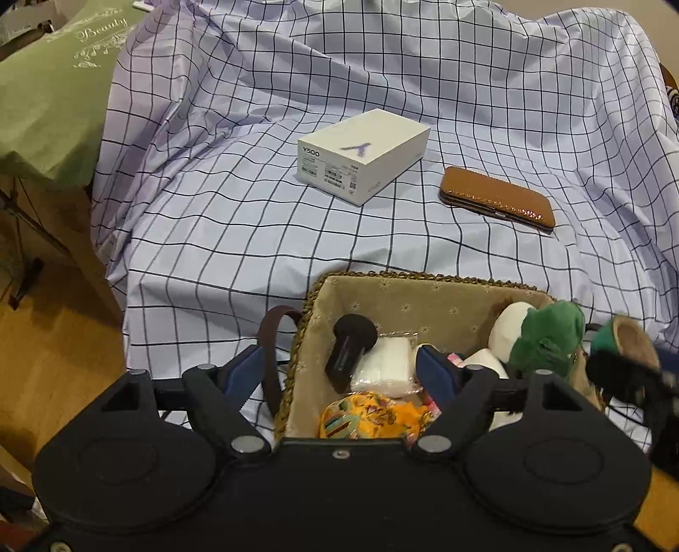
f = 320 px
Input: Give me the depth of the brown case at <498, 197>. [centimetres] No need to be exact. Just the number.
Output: 35
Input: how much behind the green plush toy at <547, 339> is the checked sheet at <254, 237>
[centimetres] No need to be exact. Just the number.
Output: 11
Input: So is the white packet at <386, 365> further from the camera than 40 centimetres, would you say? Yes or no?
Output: no
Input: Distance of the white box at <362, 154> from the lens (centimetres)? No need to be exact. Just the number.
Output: 32
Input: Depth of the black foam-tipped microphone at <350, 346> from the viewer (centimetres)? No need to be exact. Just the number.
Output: 26
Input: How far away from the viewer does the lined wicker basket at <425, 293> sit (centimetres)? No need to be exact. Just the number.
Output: 28
